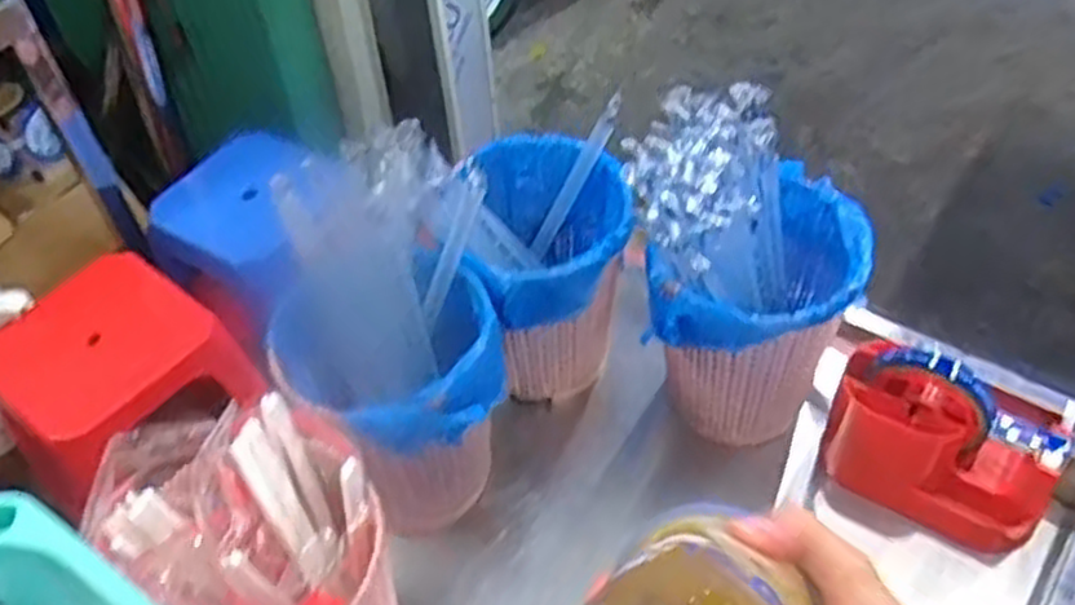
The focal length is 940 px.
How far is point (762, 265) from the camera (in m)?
0.595
